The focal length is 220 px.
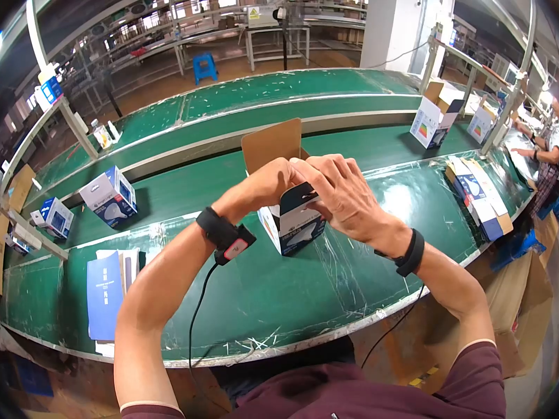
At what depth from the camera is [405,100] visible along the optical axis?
946mm

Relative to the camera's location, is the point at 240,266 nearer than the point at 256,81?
Yes

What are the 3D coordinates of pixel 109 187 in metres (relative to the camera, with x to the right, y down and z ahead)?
(-0.508, -0.064, 0.492)

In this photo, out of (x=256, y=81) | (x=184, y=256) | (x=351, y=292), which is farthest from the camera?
(x=256, y=81)

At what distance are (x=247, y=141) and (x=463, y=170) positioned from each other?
80.9 centimetres

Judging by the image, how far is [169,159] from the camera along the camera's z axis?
674mm

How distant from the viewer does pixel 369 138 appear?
2.508ft

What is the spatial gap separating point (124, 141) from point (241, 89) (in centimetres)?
68.6

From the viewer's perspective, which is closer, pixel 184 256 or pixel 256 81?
pixel 184 256

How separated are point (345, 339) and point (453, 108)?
0.855m

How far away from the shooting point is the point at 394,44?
1744mm

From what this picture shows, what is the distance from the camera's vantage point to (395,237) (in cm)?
28.0

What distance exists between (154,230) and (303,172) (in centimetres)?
51.2

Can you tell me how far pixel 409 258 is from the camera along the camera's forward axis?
270 millimetres

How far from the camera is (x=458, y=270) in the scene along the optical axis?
0.242 metres

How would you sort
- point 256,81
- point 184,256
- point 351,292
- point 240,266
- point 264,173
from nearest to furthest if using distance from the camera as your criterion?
point 184,256 → point 264,173 → point 351,292 → point 240,266 → point 256,81

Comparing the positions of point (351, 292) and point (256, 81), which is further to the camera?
point (256, 81)

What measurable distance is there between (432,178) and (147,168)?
3.415 feet

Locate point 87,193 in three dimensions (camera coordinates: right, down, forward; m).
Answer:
(-0.587, -0.047, 0.457)

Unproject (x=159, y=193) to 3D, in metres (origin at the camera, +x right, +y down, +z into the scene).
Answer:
(-0.414, -0.055, 0.654)

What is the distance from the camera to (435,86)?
0.609 metres

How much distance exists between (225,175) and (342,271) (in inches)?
17.73

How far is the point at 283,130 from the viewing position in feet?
1.224
